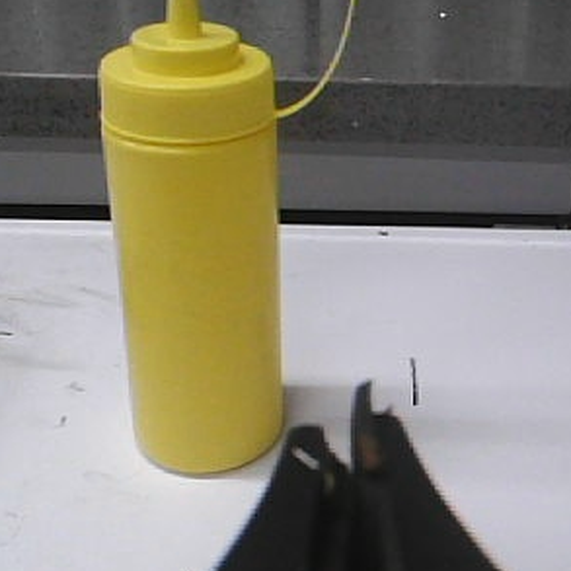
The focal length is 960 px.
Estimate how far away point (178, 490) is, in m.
0.381
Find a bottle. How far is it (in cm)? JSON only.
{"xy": [190, 117], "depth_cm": 32.0}
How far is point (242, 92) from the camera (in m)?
0.324
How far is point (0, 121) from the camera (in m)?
0.570
